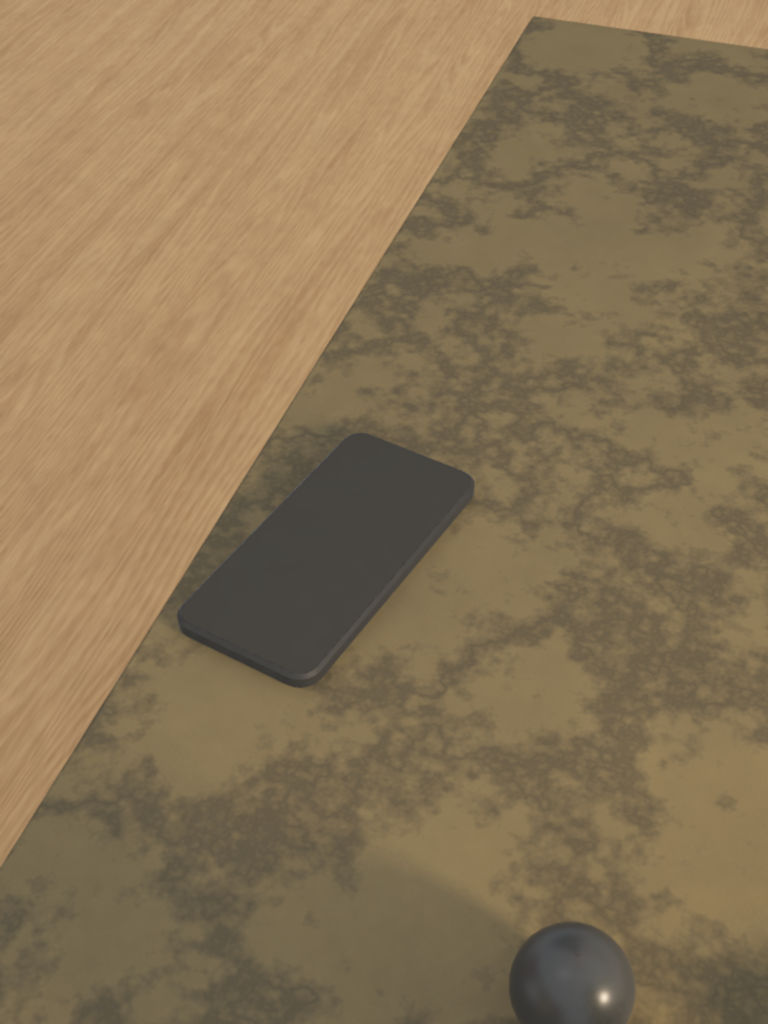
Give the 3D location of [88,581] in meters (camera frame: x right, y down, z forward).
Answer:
(-0.379, 0.089, 1.868)

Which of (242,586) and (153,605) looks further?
(153,605)

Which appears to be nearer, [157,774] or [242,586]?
[157,774]

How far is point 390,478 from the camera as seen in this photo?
0.653m

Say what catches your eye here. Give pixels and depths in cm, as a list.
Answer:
- ball [571,977]: 44.2 cm

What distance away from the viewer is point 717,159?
34.33 inches

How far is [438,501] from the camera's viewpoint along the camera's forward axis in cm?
64.2

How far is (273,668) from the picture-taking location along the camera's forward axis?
0.574 metres

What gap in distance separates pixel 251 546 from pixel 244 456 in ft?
4.696

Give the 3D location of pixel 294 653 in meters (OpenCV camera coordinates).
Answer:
(-0.036, 0.056, 0.578)

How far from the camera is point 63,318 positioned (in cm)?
228.8

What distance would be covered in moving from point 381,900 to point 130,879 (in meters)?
0.089

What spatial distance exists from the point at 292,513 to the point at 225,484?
137.6 cm

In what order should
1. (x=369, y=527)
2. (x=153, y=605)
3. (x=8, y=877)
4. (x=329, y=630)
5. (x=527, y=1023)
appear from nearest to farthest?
1. (x=527, y=1023)
2. (x=8, y=877)
3. (x=329, y=630)
4. (x=369, y=527)
5. (x=153, y=605)

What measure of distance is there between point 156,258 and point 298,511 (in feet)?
6.075

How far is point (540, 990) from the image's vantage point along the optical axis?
44.4cm

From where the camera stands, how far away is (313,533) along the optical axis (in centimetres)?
62.8

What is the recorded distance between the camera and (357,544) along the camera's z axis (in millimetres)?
623
